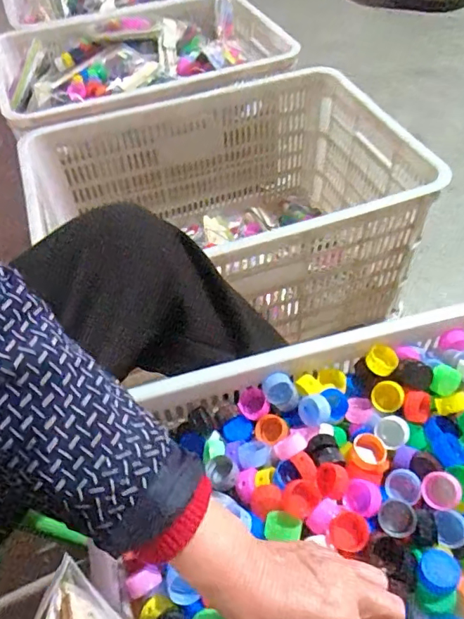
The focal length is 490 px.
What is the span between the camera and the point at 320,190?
1052 millimetres

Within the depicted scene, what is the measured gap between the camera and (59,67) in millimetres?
1043

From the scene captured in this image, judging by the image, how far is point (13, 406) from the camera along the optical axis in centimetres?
29.9

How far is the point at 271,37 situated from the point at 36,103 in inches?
20.77

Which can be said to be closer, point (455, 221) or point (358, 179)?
point (358, 179)

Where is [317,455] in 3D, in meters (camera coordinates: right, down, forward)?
(0.085, 0.145, 0.486)

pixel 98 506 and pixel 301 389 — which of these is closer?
pixel 98 506

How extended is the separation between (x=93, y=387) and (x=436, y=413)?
0.373 metres

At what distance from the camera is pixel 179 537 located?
1.045 ft

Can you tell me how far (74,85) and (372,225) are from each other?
0.635m

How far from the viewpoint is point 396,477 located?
1.543 ft

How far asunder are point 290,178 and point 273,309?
408mm

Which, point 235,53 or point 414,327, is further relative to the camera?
point 235,53

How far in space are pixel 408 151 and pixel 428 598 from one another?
63.5cm

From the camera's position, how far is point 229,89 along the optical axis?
899 mm

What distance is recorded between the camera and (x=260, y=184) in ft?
3.690

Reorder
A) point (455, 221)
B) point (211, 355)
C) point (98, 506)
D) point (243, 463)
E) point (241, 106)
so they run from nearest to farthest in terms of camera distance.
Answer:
point (98, 506), point (243, 463), point (211, 355), point (241, 106), point (455, 221)

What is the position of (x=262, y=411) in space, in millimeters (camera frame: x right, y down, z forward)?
(34, 111, 535)

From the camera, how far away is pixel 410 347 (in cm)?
55.9

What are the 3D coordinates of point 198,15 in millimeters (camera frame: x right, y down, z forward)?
(-75, -661, 1098)

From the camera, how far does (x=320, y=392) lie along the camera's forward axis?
52.9 cm

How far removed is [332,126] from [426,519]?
75.3 centimetres

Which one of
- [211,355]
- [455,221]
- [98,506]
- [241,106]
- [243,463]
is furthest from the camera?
[455,221]
